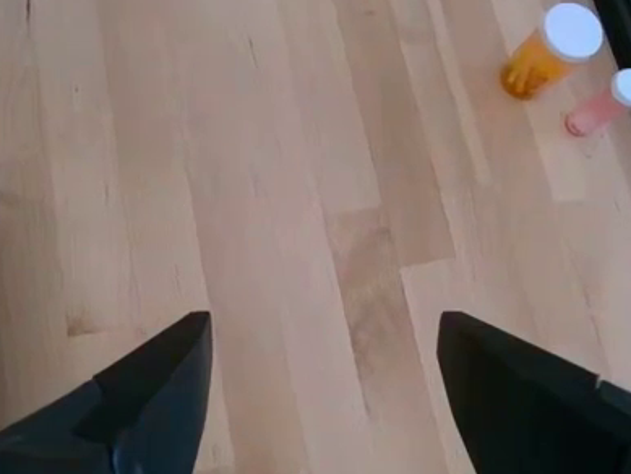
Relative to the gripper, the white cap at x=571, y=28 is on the right.
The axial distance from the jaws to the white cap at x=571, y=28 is 31.4 centimetres.
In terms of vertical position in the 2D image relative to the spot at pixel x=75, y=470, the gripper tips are further up.
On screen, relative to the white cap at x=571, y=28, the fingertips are lower.
